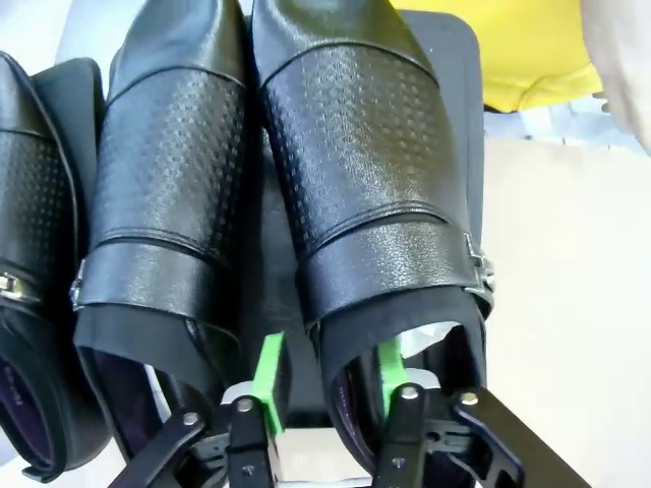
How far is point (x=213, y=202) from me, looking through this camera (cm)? 13.5 cm.
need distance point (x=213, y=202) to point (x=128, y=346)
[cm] 6.1 cm.
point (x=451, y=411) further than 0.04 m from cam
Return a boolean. True
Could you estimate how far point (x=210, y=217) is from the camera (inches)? 5.2 in.
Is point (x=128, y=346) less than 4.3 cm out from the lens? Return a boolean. False
